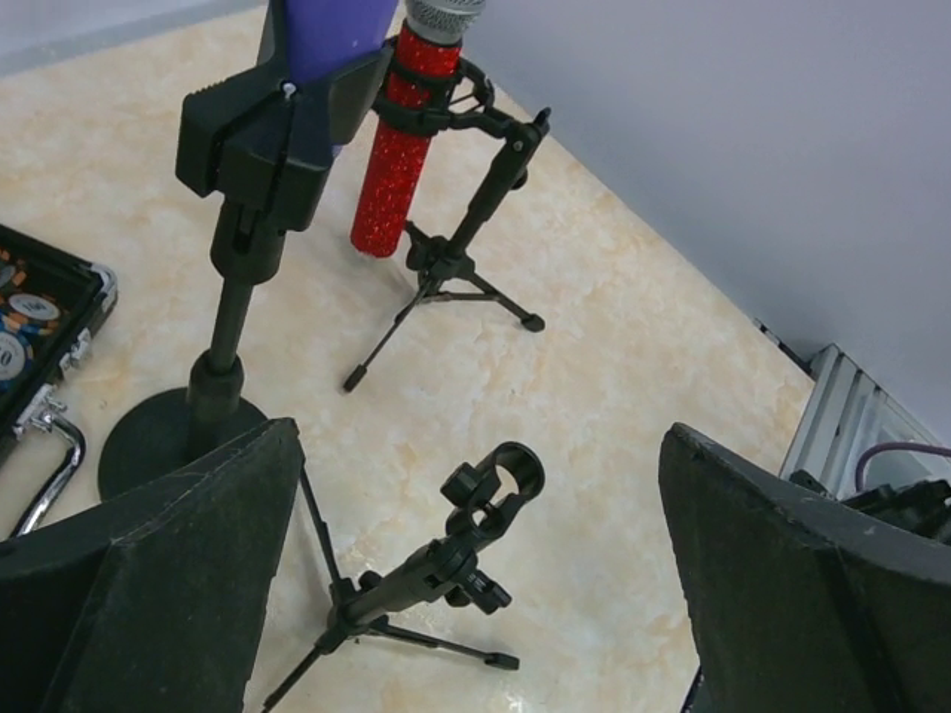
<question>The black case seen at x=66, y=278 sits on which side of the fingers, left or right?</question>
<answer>left</answer>
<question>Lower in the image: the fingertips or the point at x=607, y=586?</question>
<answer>the point at x=607, y=586</answer>
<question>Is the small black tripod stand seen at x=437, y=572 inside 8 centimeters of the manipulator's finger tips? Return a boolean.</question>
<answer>false</answer>
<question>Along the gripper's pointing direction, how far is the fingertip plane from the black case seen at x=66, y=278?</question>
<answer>approximately 22.1 centimeters</answer>
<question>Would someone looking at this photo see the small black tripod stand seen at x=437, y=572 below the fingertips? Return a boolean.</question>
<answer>true</answer>
